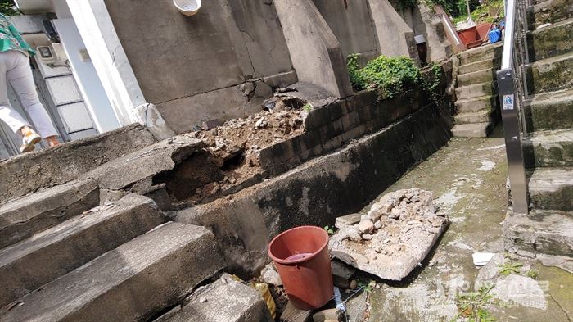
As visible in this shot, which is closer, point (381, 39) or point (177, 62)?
point (177, 62)

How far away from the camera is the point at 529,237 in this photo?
209 cm

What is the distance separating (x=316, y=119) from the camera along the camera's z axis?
393cm

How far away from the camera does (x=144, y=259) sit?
178 centimetres

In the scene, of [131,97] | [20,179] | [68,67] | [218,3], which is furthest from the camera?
[68,67]

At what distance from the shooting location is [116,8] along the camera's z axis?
332cm

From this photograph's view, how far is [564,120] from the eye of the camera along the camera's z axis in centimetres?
247

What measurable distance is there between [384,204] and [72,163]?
3.54 meters

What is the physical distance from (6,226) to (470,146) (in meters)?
6.61

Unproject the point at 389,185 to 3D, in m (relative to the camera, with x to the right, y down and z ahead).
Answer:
(1.70, 0.41, 4.65)

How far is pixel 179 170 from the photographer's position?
293 cm

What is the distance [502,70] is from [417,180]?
2.75 meters

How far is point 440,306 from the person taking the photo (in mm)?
2238

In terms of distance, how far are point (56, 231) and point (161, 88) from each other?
2083mm

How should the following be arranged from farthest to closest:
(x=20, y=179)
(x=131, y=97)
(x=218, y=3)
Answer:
(x=218, y=3), (x=131, y=97), (x=20, y=179)

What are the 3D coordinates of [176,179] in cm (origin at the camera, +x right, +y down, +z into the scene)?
(-114, 19, 291)

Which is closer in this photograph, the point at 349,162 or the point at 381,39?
the point at 349,162

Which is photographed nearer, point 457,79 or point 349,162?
point 349,162

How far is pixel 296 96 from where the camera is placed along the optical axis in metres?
4.32

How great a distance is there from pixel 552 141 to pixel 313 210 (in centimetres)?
240

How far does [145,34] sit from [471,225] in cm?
444

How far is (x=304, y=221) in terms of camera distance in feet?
11.5

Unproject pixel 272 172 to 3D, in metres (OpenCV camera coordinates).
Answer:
(-0.16, 0.14, 3.42)
